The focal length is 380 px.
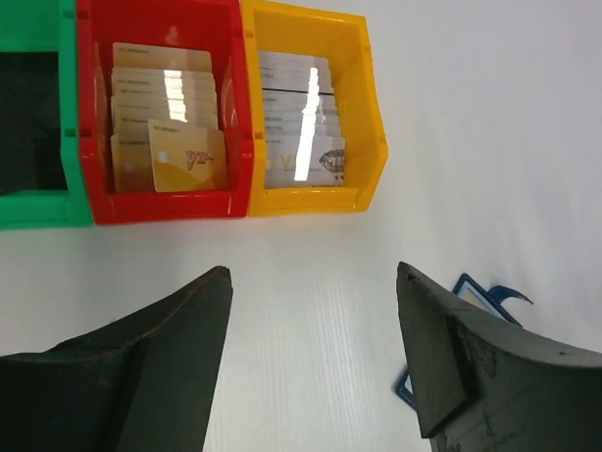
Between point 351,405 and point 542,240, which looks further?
point 542,240

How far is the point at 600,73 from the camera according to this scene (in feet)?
1.924

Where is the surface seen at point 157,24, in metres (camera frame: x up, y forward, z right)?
(0.174, 0.330, -0.124)

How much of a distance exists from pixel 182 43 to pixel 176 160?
0.130 m

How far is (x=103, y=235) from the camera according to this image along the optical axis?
32.7cm

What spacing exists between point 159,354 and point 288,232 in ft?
0.984

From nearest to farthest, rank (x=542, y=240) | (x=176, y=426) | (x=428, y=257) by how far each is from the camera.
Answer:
(x=176, y=426) → (x=428, y=257) → (x=542, y=240)

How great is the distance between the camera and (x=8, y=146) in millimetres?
313

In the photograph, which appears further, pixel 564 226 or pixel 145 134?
pixel 564 226

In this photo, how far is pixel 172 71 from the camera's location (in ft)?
1.144

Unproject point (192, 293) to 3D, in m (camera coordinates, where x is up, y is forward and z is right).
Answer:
(-0.019, 0.111, -0.031)

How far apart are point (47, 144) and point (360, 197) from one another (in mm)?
276

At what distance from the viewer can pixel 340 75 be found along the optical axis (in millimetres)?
388

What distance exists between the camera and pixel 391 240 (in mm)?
416

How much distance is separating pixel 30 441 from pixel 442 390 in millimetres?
83

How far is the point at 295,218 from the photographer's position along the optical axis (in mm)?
385

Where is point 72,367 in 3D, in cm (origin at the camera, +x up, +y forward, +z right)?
(-2.0, 5.3, -3.2)

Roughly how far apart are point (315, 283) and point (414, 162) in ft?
0.614

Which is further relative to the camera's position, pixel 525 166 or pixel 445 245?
pixel 525 166

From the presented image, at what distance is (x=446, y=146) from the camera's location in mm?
462

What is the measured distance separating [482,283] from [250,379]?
28.7 centimetres

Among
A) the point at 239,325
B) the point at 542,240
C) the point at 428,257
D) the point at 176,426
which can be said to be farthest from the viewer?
the point at 542,240

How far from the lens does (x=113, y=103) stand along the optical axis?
1.075 ft
